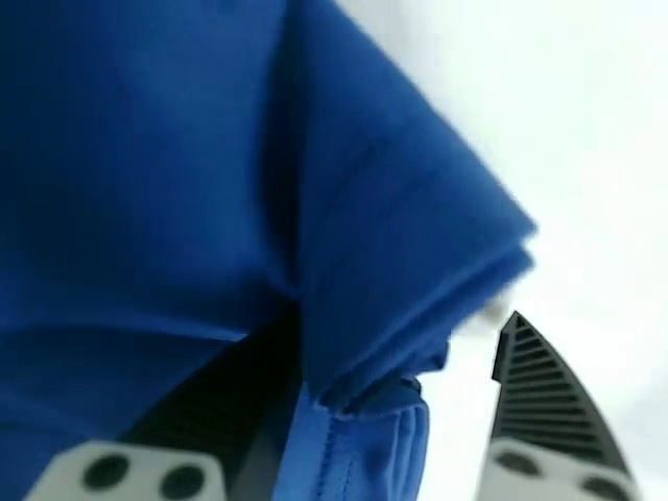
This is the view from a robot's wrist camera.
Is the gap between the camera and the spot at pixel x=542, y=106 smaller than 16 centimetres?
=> Yes.
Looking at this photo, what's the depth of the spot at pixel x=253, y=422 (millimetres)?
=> About 87 millimetres.
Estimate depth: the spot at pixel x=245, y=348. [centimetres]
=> About 10.9 centimetres.
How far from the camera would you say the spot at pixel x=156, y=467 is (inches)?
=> About 2.9 inches.
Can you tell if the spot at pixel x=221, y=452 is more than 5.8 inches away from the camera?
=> No.
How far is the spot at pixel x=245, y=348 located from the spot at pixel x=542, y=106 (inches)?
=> About 3.2 inches.
